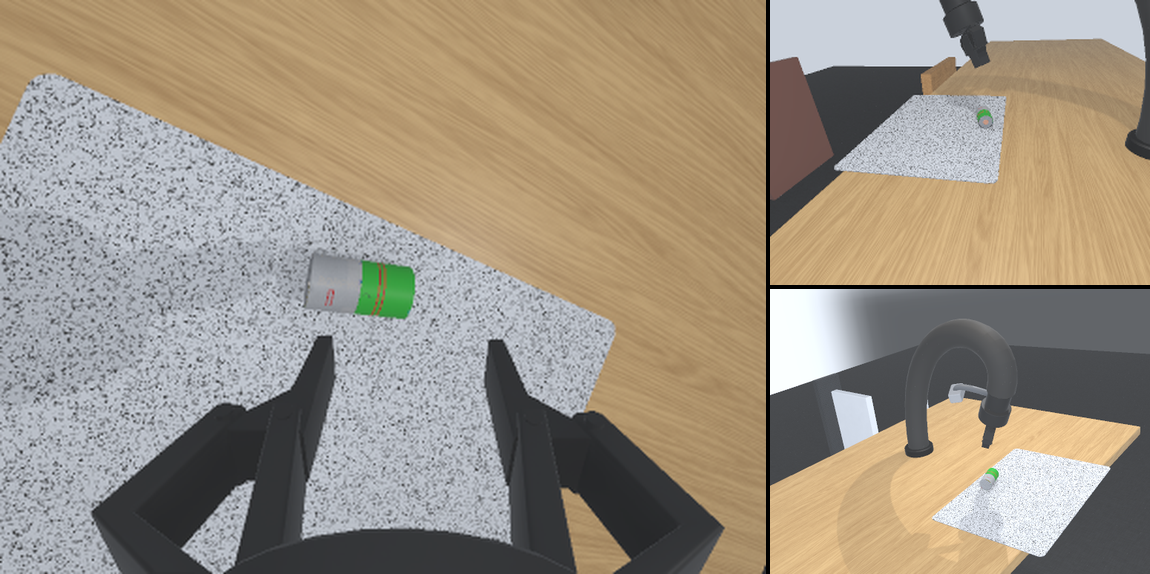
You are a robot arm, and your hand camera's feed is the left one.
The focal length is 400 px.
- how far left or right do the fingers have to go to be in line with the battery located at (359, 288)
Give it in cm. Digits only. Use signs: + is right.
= -3.0
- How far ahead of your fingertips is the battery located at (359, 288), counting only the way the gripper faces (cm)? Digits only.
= 8.9
